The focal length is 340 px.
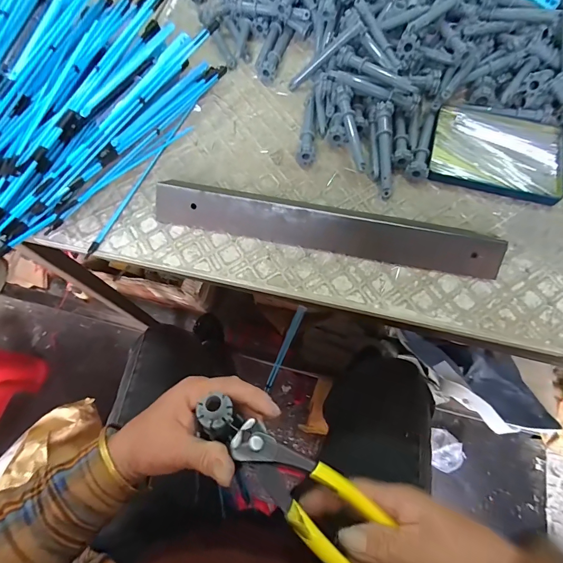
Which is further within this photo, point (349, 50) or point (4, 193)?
point (349, 50)

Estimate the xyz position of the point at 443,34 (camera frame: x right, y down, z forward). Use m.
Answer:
(0.181, -0.276, 0.382)

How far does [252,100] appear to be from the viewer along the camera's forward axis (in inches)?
15.47

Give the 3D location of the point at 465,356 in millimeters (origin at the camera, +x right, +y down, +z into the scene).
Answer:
(509, 206, 947)

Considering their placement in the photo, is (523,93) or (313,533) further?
(523,93)

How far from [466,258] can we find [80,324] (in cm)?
112.2

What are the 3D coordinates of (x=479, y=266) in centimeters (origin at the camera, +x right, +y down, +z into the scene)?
(17.6, -1.3, 30.4)

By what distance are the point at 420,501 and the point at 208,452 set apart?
0.15 m

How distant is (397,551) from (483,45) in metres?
0.48

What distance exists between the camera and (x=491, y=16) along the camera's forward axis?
14.50 inches

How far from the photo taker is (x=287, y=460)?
24.7 cm

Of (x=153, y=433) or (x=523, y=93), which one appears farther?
(x=523, y=93)

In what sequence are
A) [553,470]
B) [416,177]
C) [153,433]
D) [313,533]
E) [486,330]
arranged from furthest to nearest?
1. [553,470]
2. [416,177]
3. [486,330]
4. [153,433]
5. [313,533]

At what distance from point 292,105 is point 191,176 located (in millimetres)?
143

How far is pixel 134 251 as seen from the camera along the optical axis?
0.32m

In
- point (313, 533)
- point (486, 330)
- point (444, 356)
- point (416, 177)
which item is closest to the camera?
point (313, 533)

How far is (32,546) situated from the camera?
0.25 m

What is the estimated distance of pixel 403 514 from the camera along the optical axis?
0.789 ft

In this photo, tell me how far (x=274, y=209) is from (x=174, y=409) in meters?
0.19

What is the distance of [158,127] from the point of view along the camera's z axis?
353mm

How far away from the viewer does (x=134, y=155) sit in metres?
0.35

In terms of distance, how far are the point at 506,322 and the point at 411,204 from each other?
136 mm

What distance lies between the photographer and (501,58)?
363 mm
